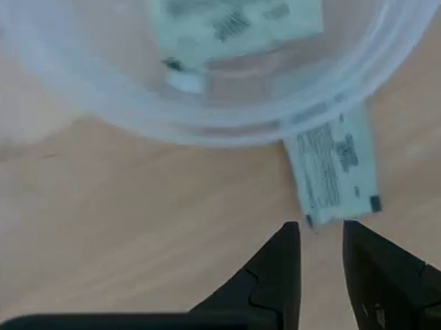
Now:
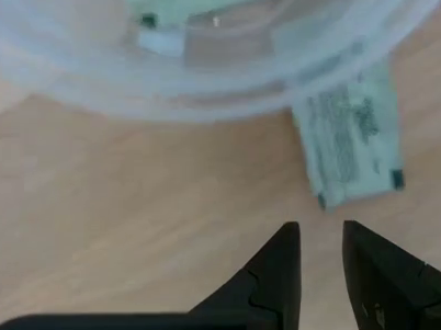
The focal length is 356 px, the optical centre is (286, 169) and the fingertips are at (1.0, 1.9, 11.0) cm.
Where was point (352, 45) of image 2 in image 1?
[335, 95]
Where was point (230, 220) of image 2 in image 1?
[226, 238]
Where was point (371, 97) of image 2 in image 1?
[351, 134]
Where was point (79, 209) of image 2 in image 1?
[99, 224]
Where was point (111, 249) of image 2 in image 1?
[122, 260]
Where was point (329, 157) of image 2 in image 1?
[316, 183]
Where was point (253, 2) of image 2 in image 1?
[260, 55]
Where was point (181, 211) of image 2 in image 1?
[184, 229]
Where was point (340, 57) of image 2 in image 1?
[326, 103]
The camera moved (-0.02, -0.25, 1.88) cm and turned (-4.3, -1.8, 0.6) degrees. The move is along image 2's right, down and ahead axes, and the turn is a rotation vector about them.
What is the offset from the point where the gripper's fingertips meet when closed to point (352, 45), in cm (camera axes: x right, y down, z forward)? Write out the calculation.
Same point in image 1: (335, 95)
Lens distortion: too large to triangulate
Depth by eye ≈ 10.9 cm
Right of the camera = (x - centre x) × depth / focal length = (352 - 286) × 10.9 / 356 = 2.0 cm
Down from the camera = (y - centre y) × depth / focal length = (45 - 169) × 10.9 / 356 = -3.8 cm
From the fingertips = (right, down, depth) - fingertips = (2.0, -3.8, 10.9) - (1.0, 1.9, 11.0) = (1.0, -5.7, -0.1) cm
Between the fingers? no
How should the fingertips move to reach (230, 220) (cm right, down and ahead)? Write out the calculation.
Same point in image 1: (226, 238)
Lens distortion: small
With the camera's turn undone = (226, 238) rotated by (4.3, 1.8, -0.6) degrees = (239, 211)
Disparity in x = 239 - 230 = 9 px, too small to triangulate
Depth by eye ≈ 12.2 cm
Right of the camera = (x - centre x) × depth / focal length = (230 - 286) × 12.2 / 356 = -1.9 cm
Down from the camera = (y - centre y) × depth / focal length = (220 - 169) × 12.2 / 356 = 1.7 cm
From the fingertips = (right, down, depth) - fingertips = (-1.9, 1.7, 12.2) - (1.0, 1.9, 11.0) = (-2.9, -0.2, 1.2) cm
Between the fingers? maybe
